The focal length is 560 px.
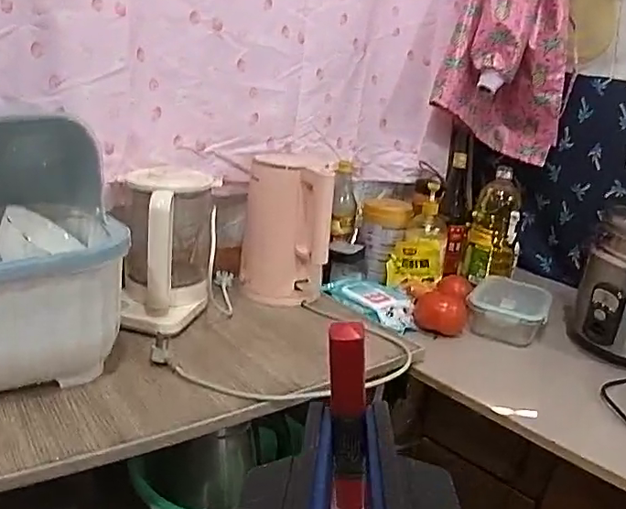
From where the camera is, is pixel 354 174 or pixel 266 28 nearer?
pixel 266 28

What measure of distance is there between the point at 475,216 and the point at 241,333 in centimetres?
58.3

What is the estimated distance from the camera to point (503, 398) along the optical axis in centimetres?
78.1

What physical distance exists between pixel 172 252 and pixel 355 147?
54.6cm

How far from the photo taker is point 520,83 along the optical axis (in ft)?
3.901

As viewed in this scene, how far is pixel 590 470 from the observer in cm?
63.3

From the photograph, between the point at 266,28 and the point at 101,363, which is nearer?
the point at 101,363

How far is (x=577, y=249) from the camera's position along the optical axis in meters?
1.264

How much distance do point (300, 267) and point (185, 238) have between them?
0.219 meters

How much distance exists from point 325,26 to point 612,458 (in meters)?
0.901

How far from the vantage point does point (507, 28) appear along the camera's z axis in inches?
42.04

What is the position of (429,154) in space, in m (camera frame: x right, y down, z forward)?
(0.272, -0.236, 1.290)

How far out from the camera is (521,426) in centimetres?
71.7

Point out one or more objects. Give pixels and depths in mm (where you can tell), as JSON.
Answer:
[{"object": "red chopstick", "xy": [348, 502]}, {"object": "wooden counter", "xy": [128, 410], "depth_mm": 621}]

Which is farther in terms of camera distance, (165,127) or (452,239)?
(452,239)

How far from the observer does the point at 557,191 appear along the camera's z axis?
4.171 ft

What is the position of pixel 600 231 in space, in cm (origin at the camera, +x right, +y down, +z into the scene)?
(52.0, -4.5, 92.8)

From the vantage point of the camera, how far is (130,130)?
2.762ft
